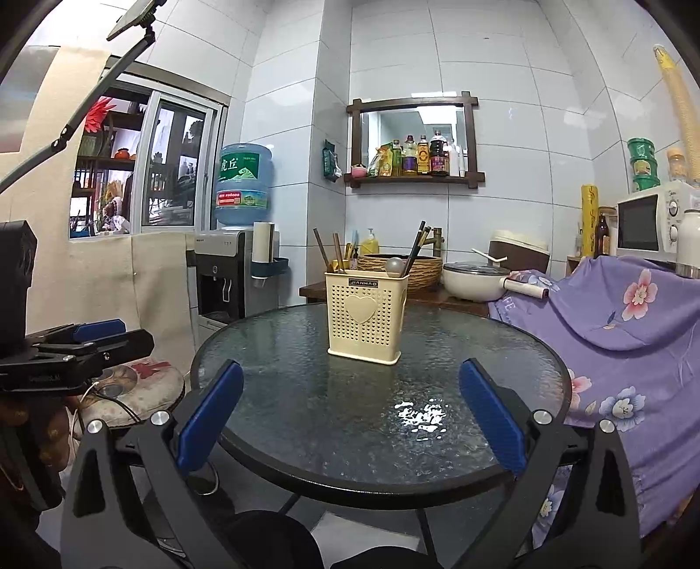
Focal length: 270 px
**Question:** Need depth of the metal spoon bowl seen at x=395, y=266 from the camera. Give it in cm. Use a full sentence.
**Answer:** The z-distance from the camera to the metal spoon bowl seen at x=395, y=266 is 50.3 cm.

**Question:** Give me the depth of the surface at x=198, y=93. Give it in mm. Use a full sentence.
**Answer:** The surface at x=198, y=93 has a depth from the camera of 980 mm.

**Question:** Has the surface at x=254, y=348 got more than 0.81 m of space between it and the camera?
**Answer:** No

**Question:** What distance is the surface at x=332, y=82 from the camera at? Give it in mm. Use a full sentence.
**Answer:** The z-distance from the camera to the surface at x=332, y=82 is 1245 mm.

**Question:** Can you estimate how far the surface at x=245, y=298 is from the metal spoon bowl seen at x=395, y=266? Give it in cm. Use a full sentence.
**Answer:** Taking depth into account, the metal spoon bowl seen at x=395, y=266 and the surface at x=245, y=298 are 81.5 cm apart.

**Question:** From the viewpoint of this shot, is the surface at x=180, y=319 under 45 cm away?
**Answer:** No

